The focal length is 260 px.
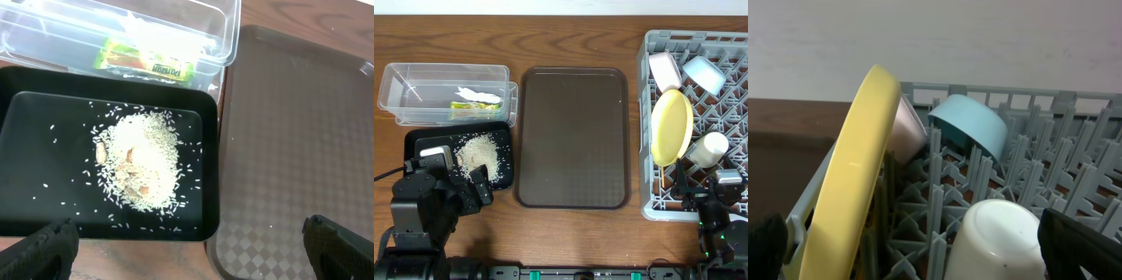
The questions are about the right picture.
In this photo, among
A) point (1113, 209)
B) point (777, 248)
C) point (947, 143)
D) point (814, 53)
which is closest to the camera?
point (777, 248)

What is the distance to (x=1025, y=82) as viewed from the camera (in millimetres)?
609

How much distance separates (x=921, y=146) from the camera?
0.352 metres

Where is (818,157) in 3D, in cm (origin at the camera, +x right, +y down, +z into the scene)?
(-19.1, 2.9, 40.2)

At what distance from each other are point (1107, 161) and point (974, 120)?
179mm

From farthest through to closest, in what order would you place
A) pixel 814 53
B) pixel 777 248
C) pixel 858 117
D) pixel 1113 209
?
pixel 814 53 → pixel 1113 209 → pixel 858 117 → pixel 777 248

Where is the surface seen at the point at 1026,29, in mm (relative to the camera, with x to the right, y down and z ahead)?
(189, -231, 551)

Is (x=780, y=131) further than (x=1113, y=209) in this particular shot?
Yes

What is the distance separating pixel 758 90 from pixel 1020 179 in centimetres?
61.2

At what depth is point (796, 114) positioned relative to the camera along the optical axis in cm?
52.6

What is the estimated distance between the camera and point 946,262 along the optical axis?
0.245 metres

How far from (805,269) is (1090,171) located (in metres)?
0.282

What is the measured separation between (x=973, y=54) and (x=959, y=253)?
471mm

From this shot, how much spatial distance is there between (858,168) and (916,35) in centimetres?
47.1

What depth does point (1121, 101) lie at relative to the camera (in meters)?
0.476

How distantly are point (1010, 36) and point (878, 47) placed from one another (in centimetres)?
28.2

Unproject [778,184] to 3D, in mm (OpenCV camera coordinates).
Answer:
(-221, 64, 338)

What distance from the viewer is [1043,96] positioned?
487mm

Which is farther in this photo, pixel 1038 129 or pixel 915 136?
pixel 1038 129

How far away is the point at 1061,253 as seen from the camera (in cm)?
8.7

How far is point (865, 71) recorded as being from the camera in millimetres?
567

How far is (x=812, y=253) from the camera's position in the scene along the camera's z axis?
120 millimetres
